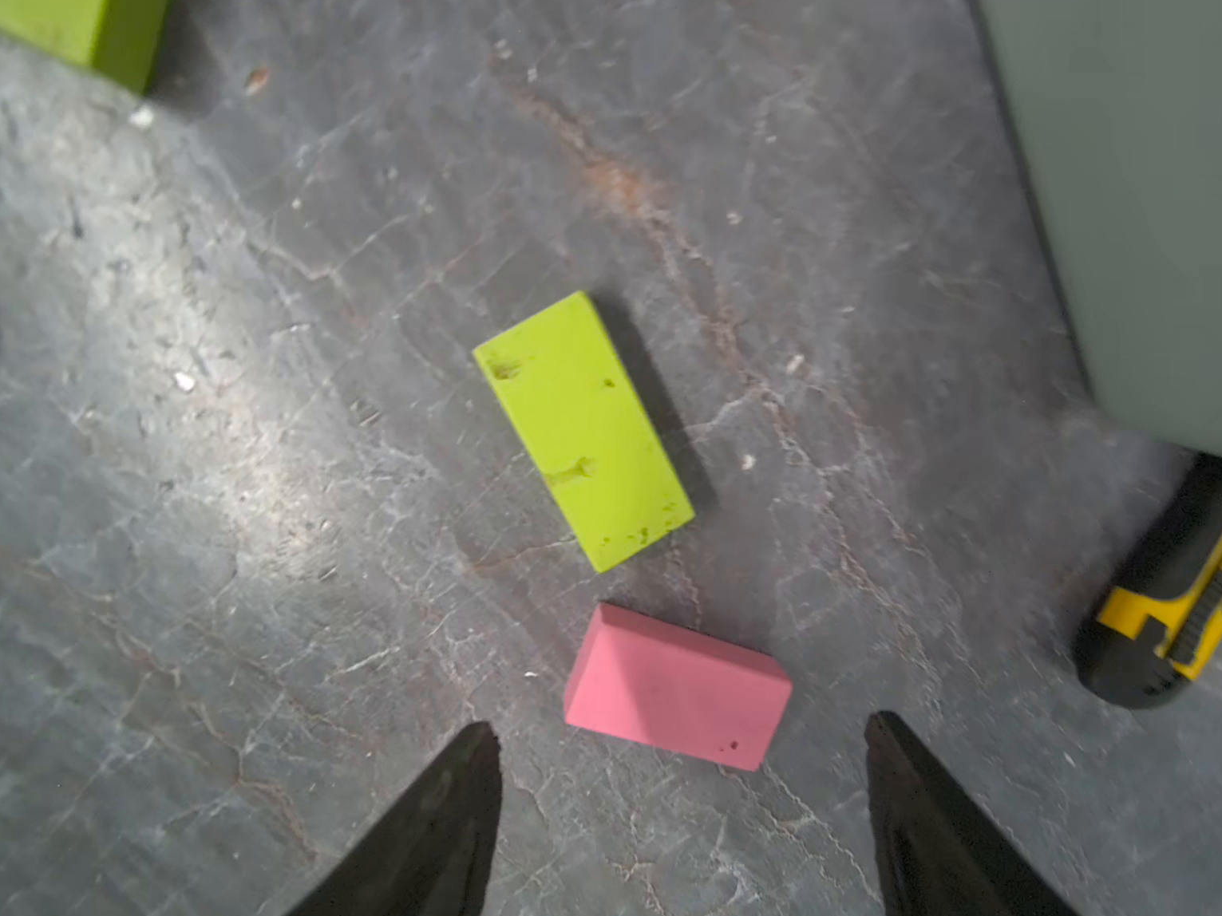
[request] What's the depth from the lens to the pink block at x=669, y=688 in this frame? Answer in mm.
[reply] Depth: 148 mm.
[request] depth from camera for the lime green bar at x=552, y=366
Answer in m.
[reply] Its depth is about 0.128 m.
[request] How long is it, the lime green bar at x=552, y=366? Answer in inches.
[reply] I make the lime green bar at x=552, y=366 about 2.3 in.
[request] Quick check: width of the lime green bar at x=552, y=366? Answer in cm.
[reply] My estimate is 2.9 cm.
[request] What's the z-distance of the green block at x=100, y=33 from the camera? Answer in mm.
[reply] It's 102 mm away.
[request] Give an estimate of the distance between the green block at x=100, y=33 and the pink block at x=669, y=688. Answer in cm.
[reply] About 17.9 cm, straight-line.
